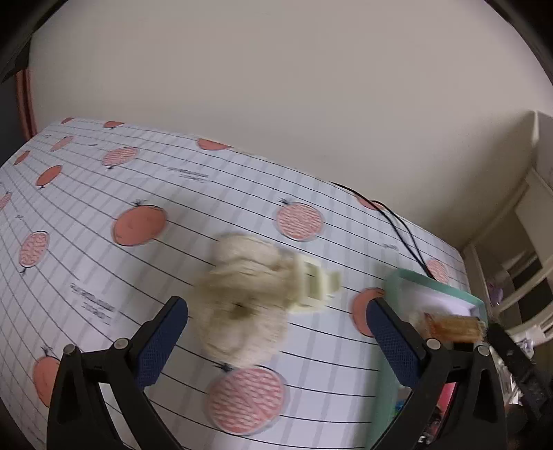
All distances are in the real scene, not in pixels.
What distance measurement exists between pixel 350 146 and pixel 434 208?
0.23m

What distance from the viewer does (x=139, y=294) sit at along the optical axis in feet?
0.51

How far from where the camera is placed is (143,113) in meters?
0.35

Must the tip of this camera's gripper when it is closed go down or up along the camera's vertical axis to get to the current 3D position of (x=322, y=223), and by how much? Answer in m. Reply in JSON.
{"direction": "up", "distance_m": 0.053}

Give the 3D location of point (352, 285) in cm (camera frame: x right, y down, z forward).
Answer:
(8.4, 5.3, 22.3)

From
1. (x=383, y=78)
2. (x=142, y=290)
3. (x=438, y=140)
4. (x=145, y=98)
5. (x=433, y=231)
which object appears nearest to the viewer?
(x=142, y=290)

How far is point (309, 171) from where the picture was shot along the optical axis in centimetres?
39.1

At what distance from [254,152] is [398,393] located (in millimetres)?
435

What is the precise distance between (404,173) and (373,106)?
14.2 centimetres

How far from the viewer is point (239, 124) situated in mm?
350

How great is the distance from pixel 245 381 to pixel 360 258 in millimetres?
191

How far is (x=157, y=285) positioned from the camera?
166mm

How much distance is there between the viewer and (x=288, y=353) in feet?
0.53

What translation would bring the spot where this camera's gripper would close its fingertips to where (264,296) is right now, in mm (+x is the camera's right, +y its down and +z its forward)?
(-9, 9, 25)

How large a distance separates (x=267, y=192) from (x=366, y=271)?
6.38 inches

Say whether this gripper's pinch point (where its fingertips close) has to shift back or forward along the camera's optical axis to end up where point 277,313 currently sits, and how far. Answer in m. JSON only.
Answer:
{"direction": "forward", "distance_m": 0.027}

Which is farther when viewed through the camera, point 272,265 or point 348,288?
point 348,288

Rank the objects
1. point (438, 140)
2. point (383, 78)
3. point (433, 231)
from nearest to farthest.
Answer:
point (383, 78), point (438, 140), point (433, 231)

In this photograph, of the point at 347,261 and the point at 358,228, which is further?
the point at 358,228

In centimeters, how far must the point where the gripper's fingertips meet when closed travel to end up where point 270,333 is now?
3.8

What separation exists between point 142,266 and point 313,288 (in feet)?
0.52

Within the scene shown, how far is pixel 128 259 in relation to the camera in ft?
0.56

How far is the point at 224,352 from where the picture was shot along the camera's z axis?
0.13 meters

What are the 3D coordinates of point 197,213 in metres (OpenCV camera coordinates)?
(-0.090, -0.028, 0.226)

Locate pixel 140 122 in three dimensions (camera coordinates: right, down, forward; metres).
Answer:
(-0.323, -0.271, 0.365)

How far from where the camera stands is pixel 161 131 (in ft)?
1.02

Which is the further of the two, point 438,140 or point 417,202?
point 417,202
